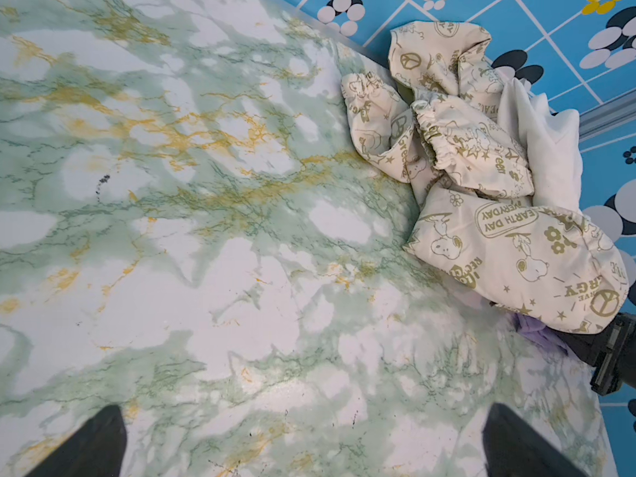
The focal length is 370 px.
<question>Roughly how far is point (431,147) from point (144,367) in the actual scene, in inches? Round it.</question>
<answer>15 inches</answer>
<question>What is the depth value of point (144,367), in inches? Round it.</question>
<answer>10 inches</answer>
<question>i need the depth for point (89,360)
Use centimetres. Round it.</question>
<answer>23 centimetres</answer>
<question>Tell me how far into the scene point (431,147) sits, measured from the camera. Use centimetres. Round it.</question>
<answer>45 centimetres</answer>
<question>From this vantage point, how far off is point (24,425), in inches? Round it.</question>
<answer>8 inches</answer>
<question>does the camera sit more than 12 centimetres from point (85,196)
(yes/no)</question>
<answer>yes</answer>
